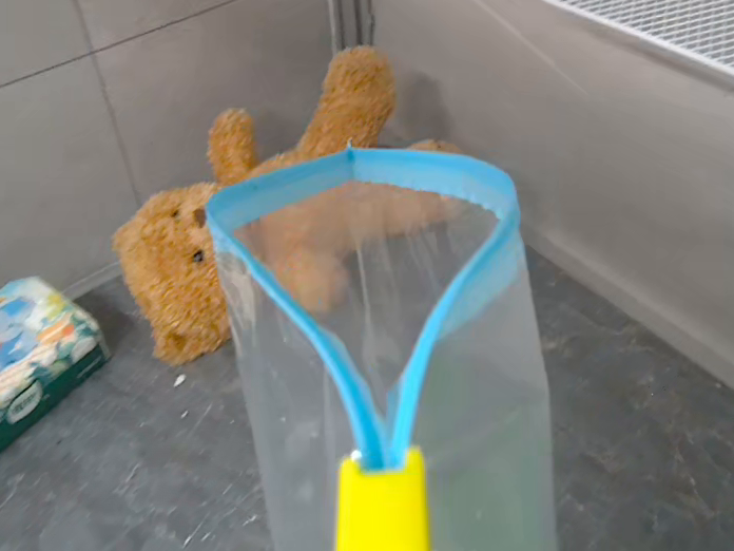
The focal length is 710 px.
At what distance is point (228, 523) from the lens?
52.4 centimetres

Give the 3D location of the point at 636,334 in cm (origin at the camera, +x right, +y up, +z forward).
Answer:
(23.2, -4.5, 60.0)

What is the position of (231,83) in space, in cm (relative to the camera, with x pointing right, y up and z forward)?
(-14.4, 19.5, 76.2)

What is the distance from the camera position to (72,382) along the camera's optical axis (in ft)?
1.99

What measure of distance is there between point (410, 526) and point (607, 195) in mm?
603

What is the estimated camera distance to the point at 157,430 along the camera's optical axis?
580 mm

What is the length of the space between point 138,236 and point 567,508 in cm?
39.5

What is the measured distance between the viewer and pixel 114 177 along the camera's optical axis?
0.73 m

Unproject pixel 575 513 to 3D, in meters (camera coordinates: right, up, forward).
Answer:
(0.147, -0.152, 0.502)

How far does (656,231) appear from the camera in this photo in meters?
0.60

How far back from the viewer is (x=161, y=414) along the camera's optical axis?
23.21 inches

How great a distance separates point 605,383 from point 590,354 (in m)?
0.03

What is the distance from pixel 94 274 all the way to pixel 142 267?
12.1 centimetres

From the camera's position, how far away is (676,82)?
513mm

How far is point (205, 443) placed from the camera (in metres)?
0.57

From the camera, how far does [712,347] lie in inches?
23.01
